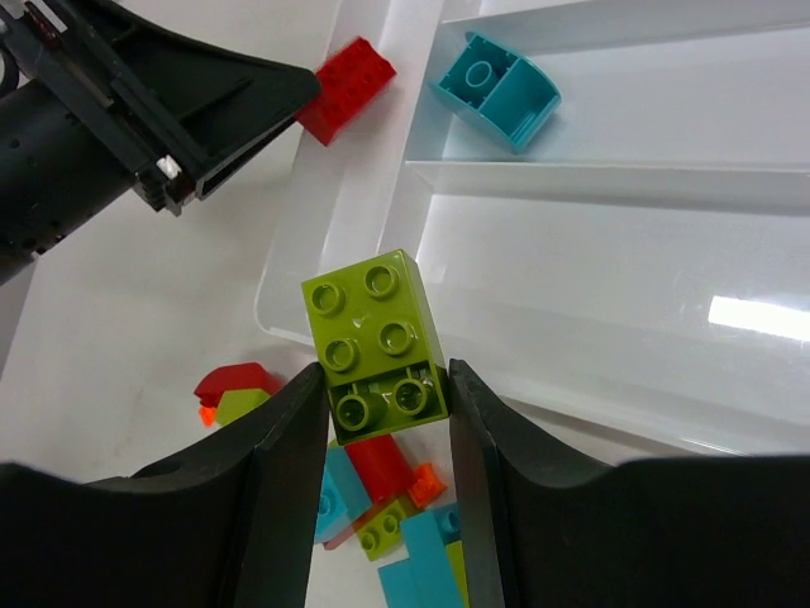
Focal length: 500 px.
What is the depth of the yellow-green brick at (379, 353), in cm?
13.5
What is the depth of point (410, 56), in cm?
31.8
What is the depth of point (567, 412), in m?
0.213
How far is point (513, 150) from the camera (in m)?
0.241
